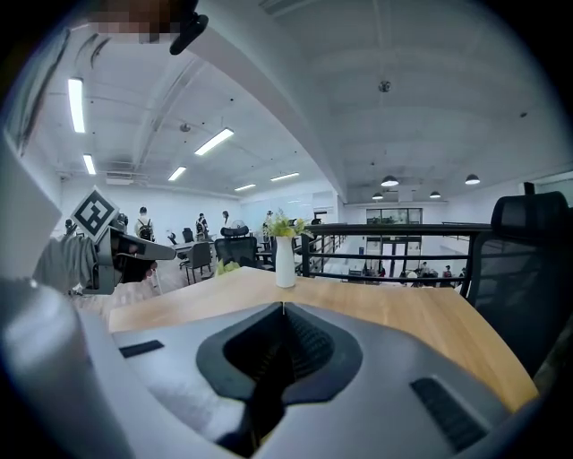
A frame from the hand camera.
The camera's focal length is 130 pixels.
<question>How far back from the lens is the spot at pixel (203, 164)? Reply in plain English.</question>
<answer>About 13.1 feet.</answer>
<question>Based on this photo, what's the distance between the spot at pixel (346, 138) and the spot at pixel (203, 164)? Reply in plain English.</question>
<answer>Roughly 15.0 feet in a straight line.</answer>
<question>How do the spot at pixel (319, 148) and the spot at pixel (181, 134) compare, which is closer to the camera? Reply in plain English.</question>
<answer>Should be the spot at pixel (319, 148).</answer>
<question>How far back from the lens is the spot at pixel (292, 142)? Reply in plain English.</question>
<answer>That's 11.4 feet.</answer>
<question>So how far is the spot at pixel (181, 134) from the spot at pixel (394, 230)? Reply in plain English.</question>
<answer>I get 14.7 feet.</answer>
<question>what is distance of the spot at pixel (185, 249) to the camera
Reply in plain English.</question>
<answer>6.5 feet from the camera.</answer>
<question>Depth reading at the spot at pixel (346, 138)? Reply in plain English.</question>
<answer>Maybe 9.5 feet.</answer>
